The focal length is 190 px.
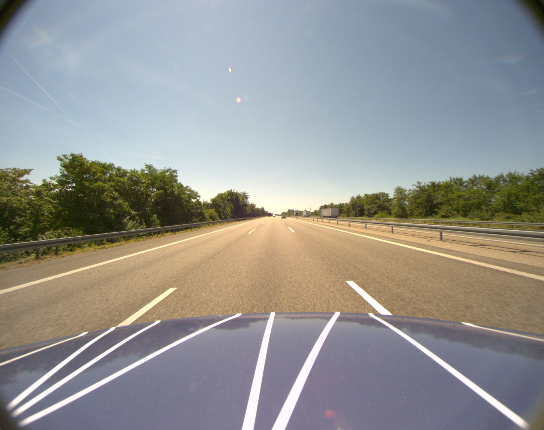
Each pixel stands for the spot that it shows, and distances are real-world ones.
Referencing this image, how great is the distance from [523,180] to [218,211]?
168ft

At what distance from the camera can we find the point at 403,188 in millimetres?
48140

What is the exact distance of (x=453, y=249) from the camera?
8.04m

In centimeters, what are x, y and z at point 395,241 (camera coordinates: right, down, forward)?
(653, 133, 1018)

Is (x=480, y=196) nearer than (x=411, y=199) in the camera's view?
Yes

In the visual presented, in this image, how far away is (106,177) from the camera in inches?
636

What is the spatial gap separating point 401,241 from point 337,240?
10.7 feet

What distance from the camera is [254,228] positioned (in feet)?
74.2

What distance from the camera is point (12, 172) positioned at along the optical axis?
11.2m

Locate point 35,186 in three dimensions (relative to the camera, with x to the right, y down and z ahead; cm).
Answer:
(-1510, -194, 1213)

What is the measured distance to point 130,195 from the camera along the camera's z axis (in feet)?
68.5

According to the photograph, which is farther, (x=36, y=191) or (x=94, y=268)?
(x=36, y=191)

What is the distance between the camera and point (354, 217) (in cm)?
6298

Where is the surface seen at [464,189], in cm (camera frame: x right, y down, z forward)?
(3239, -470, 3238)

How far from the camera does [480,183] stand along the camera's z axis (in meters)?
30.2

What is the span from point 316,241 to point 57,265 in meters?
11.6

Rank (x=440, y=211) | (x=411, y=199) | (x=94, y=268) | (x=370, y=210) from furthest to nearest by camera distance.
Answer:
(x=370, y=210), (x=411, y=199), (x=440, y=211), (x=94, y=268)

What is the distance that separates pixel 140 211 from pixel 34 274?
14250mm

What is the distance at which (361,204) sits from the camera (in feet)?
216

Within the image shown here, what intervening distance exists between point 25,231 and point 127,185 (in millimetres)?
11076

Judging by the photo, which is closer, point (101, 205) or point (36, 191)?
point (36, 191)

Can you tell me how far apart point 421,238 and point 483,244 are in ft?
8.54

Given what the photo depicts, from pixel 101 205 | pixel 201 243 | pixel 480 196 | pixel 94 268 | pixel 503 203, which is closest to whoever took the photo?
pixel 94 268
